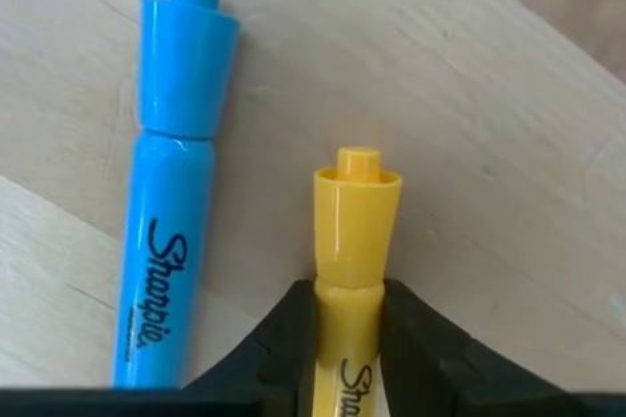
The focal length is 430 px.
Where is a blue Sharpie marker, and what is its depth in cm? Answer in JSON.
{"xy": [172, 196], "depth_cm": 8.5}
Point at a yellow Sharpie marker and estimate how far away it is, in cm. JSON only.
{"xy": [350, 268], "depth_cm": 9.3}
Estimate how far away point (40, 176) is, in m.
0.100
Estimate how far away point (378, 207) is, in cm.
9.0
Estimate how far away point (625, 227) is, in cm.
10.2
